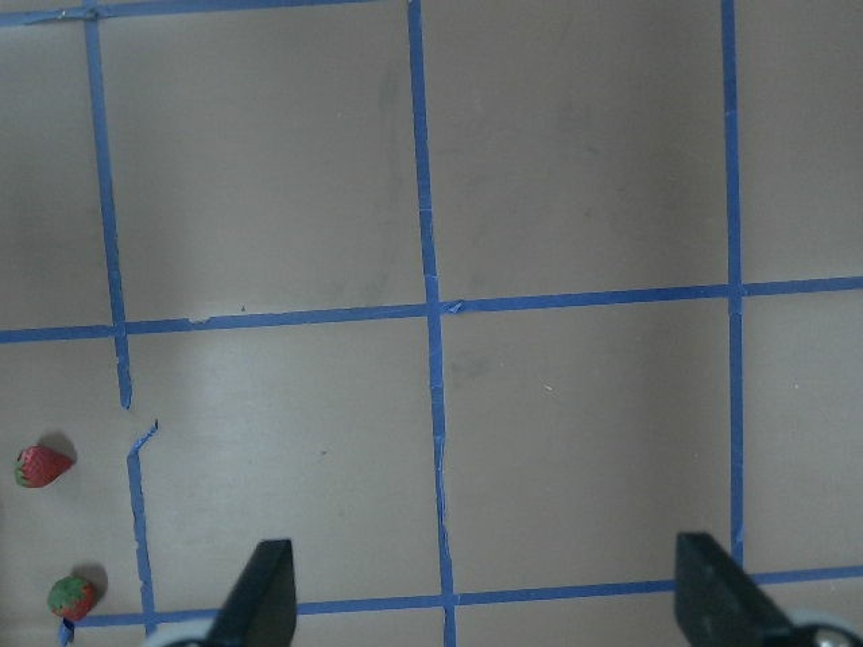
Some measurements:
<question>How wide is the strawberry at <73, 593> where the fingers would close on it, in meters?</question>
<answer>around 0.034m</answer>
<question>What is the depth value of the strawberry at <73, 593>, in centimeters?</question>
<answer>around 48.2cm</answer>
